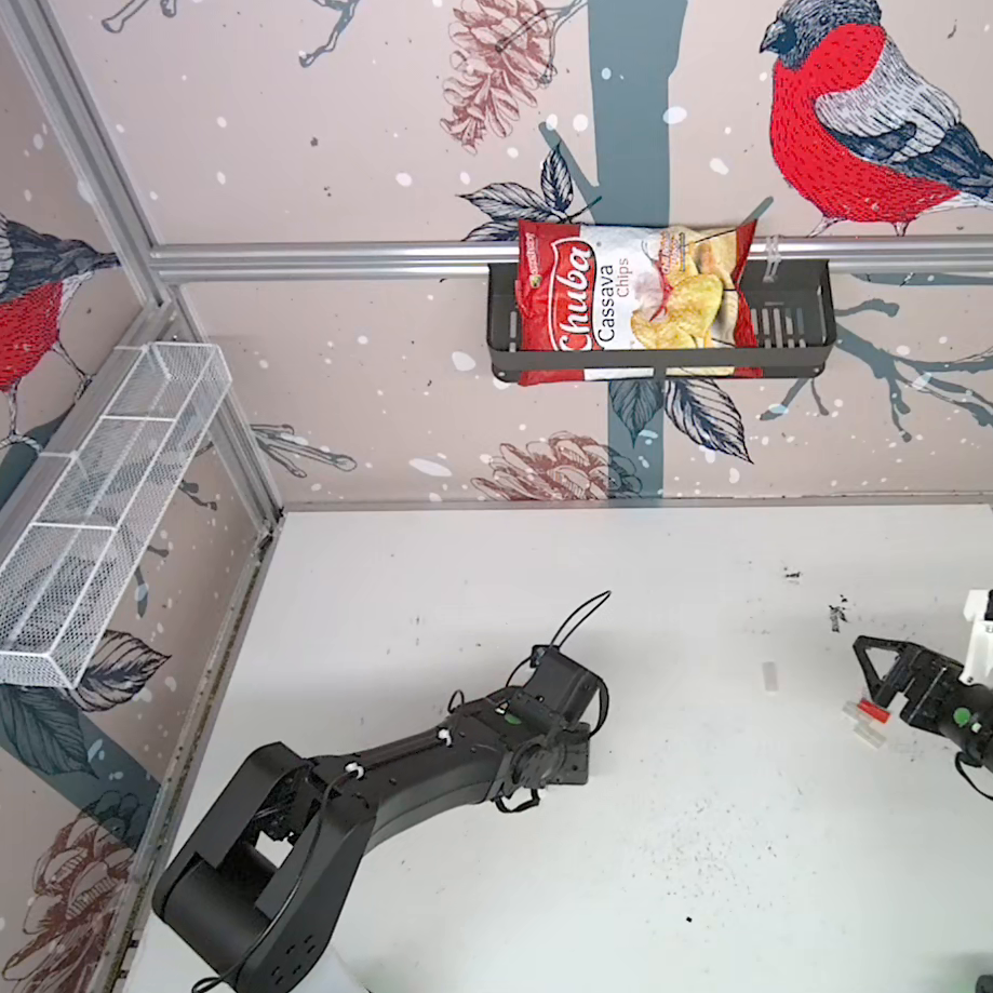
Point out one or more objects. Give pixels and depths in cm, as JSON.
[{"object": "white wire mesh shelf", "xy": [84, 541], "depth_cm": 77.1}]
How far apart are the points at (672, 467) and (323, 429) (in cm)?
53.2
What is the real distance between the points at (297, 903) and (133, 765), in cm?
63.0
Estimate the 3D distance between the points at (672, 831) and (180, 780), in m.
0.625
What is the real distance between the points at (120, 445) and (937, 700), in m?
0.885
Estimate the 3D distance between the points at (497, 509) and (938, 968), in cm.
84.8
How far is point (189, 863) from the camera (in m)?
0.473
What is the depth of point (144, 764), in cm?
95.6
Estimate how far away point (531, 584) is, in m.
1.132
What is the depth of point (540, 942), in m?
0.821
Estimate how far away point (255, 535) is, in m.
1.263
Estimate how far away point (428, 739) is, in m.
0.599
